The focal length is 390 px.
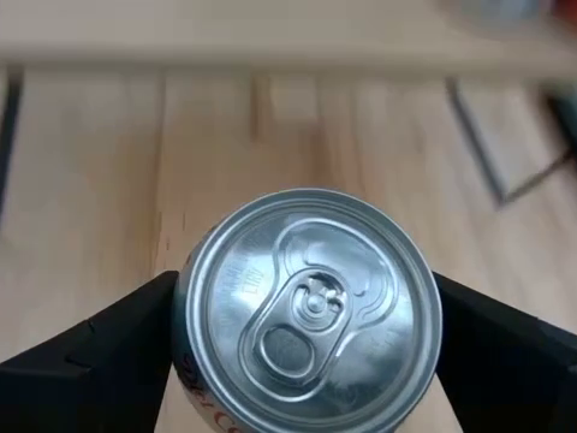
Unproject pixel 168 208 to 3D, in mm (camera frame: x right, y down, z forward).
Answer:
(-87, -6, 278)

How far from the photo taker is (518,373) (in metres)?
0.069

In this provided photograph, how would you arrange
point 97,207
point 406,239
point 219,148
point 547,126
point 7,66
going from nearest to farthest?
point 406,239 → point 7,66 → point 97,207 → point 219,148 → point 547,126

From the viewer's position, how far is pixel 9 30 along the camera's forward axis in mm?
140

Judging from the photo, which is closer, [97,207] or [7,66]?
[7,66]

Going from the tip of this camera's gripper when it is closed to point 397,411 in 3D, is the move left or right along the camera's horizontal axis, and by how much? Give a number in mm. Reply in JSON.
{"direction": "right", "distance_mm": 18}

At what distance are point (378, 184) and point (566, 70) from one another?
150mm

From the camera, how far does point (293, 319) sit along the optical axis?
8.2cm

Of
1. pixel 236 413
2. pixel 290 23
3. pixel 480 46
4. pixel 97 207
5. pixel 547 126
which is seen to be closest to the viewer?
pixel 236 413

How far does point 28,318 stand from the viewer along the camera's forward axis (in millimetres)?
225

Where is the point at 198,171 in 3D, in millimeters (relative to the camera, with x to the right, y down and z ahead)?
(-70, -35, 299)

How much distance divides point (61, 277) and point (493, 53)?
27.6cm

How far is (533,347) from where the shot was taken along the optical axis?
0.217 feet

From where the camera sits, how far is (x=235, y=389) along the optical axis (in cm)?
7.5

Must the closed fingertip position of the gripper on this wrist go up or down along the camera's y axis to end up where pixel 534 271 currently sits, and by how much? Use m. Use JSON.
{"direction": "down", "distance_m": 0.025}

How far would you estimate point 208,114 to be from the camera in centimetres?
32.6

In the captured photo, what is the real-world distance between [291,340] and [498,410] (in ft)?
0.134

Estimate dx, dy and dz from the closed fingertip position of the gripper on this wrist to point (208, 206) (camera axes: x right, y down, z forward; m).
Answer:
(-0.064, -0.026, 0.177)

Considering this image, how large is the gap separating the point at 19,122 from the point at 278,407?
12.22 inches

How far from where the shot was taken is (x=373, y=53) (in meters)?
0.179

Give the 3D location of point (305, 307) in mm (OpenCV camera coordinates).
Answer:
(4, 20, 84)

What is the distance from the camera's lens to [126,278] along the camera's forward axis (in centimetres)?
24.9

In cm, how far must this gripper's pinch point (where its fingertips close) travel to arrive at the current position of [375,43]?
12.7

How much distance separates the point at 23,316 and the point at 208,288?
0.676ft

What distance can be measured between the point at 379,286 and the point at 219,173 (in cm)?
23.0

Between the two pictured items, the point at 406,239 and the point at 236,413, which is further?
the point at 406,239

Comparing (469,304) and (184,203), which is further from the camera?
(184,203)
